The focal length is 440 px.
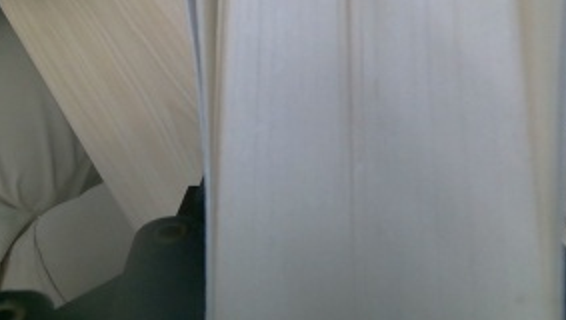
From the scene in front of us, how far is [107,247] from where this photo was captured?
0.391m

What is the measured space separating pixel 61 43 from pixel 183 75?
10.8 cm

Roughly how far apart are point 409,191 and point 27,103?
46.1 cm

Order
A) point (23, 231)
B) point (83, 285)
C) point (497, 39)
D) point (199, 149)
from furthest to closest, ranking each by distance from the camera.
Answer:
point (23, 231) → point (83, 285) → point (199, 149) → point (497, 39)

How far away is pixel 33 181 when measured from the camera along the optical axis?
0.438 meters

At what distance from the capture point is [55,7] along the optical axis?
35.0 cm

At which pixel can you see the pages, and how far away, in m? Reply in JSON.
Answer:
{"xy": [375, 137], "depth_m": 0.062}

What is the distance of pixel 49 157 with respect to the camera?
1.452 ft

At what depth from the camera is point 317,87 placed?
0.207ft

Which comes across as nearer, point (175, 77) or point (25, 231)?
point (175, 77)

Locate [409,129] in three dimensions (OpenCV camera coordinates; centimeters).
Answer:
(1.8, -0.4, 6.1)

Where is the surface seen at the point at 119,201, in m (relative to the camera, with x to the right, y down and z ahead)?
(-0.121, 0.030, 0.321)

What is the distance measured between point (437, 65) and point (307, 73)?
0.018 m

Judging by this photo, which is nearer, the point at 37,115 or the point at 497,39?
the point at 497,39

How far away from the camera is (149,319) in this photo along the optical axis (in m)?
0.064

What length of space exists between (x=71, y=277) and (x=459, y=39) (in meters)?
0.394

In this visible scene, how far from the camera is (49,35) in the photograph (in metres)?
0.347

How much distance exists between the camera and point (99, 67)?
34.0cm
